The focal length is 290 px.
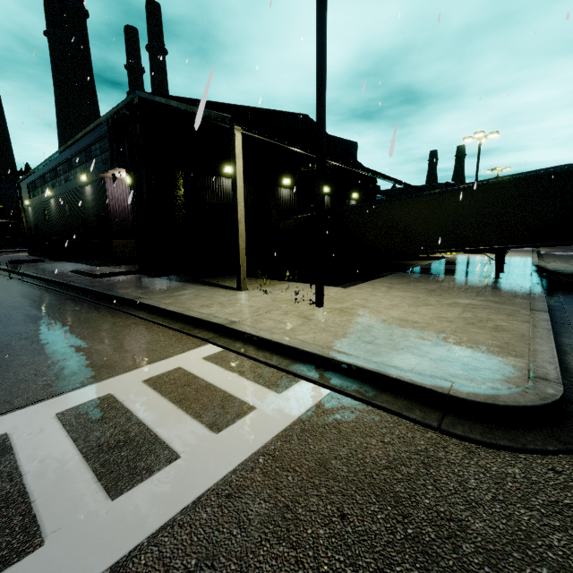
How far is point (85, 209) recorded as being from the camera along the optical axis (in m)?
18.6

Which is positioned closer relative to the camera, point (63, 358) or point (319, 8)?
point (63, 358)

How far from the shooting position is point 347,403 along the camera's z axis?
3723 mm

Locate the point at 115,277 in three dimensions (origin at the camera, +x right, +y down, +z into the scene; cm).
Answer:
(-799, -40, 1343)

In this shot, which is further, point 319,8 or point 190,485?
point 319,8

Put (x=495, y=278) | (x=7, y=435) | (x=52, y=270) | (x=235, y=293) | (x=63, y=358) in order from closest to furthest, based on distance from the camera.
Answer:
(x=7, y=435) < (x=63, y=358) < (x=235, y=293) < (x=495, y=278) < (x=52, y=270)

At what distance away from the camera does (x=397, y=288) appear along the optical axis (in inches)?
394

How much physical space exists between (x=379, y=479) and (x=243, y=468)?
124cm

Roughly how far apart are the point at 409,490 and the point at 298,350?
262 cm

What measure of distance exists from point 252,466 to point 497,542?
1.95 meters

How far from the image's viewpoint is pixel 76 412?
3602 mm

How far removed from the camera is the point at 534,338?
5094mm

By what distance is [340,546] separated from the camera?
202cm

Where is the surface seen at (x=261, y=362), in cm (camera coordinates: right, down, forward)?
(-42, 129, 488)

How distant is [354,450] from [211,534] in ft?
4.88

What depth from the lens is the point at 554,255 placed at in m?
26.3

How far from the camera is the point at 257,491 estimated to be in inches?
96.9

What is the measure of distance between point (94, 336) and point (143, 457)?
14.8 feet

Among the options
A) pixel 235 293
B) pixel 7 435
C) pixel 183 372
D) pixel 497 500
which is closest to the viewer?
pixel 497 500

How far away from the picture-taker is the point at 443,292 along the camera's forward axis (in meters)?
9.30

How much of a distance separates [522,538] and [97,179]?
2091 cm

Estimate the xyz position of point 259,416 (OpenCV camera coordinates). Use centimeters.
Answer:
(-33, 158, 347)
